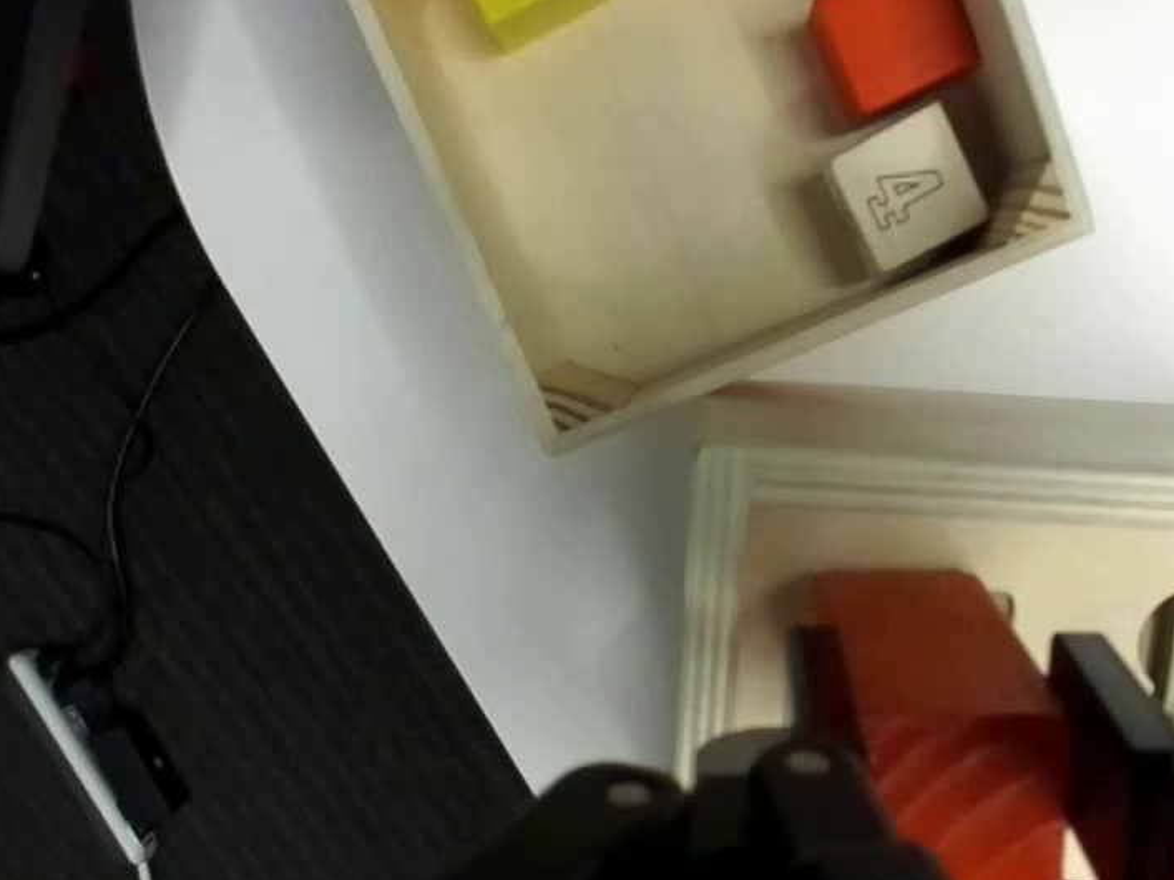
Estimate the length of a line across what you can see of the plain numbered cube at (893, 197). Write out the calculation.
True span ≈ 3.1 cm
Endpoints: (847, 219), (967, 163)
Apparent span = √((967 - 847)² + (219 - 163)²) = 132 px
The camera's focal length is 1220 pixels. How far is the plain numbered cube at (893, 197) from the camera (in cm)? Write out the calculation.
Depth = focal length × true span / apparent span = 1220 × 3.1 / 132 = 28.7 cm
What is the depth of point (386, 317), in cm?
33.1
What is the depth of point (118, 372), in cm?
112.2
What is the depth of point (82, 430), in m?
1.137
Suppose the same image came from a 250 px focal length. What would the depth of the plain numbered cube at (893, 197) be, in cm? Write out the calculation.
Depth = focal length × true span / apparent span = 250 × 3.1 / 132 = 5.9 cm
